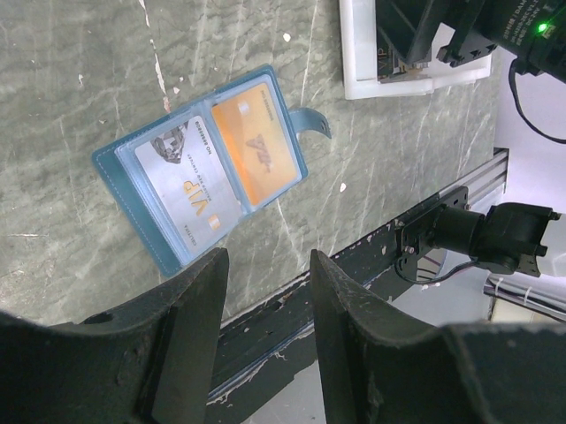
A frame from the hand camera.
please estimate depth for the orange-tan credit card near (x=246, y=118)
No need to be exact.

Around 27 centimetres.

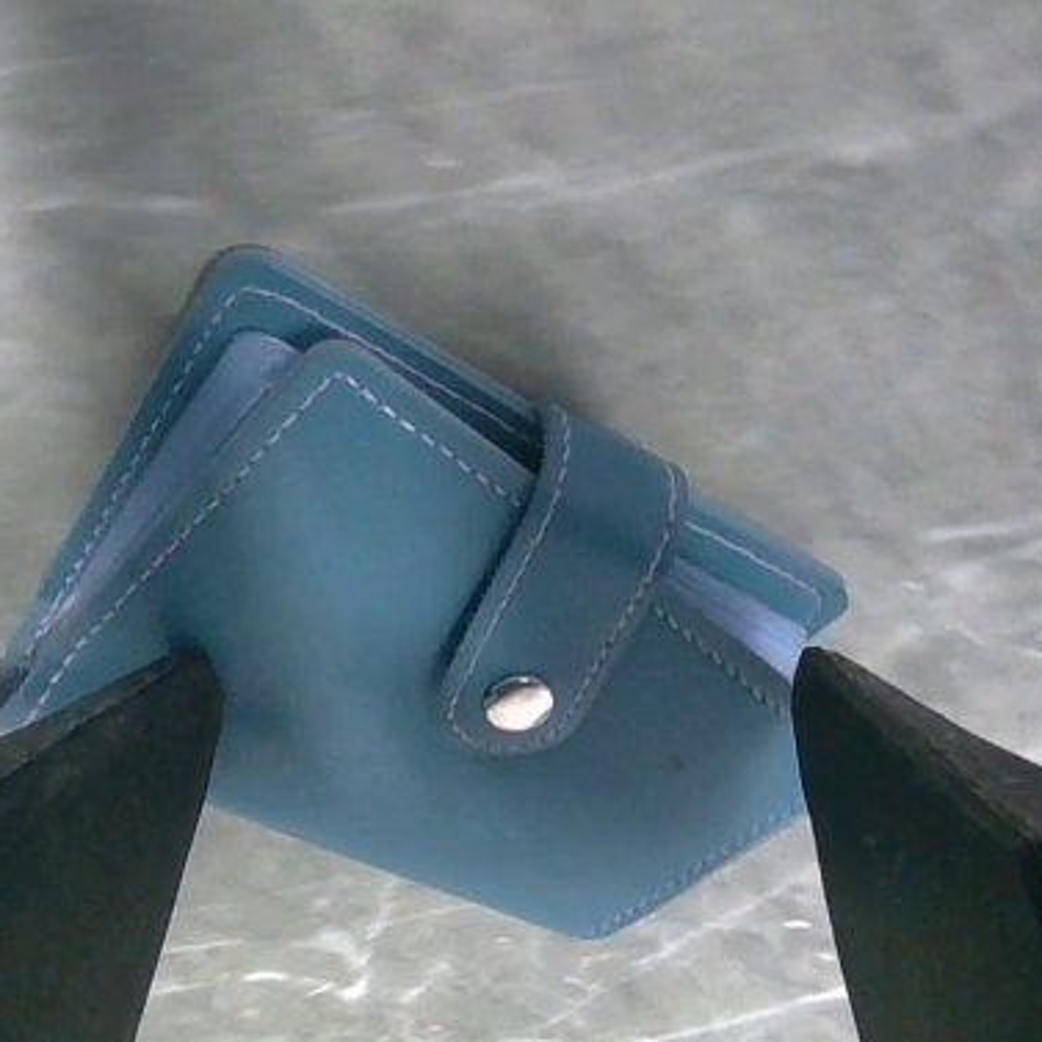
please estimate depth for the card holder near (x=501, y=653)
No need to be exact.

Around 13 centimetres.

